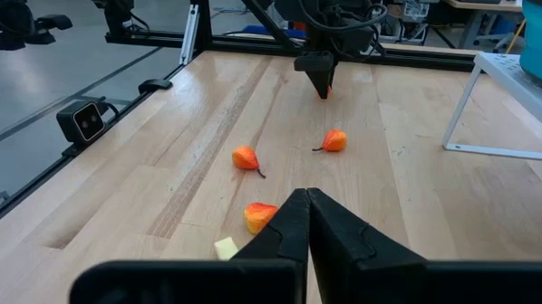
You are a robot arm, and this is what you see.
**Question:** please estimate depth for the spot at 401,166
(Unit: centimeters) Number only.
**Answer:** 38.9

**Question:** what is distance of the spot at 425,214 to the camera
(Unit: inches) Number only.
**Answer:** 12.7

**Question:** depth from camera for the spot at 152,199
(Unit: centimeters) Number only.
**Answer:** 33.9

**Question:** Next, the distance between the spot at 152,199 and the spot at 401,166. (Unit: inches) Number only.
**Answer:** 12.5

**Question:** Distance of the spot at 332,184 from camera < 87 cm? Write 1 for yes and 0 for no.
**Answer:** 1

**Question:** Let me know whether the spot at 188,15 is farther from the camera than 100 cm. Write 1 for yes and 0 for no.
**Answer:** 0

